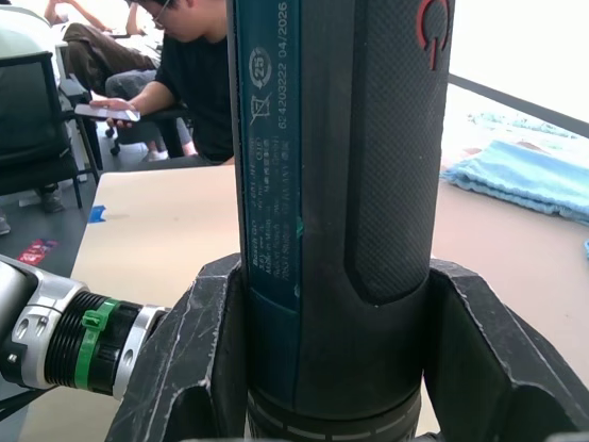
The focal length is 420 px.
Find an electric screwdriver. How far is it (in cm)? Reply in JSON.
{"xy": [340, 48], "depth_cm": 5.7}
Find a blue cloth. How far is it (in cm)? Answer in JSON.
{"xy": [532, 179], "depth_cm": 62.6}
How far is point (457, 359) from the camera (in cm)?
7.0
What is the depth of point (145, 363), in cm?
6.0
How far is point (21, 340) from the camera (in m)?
0.223
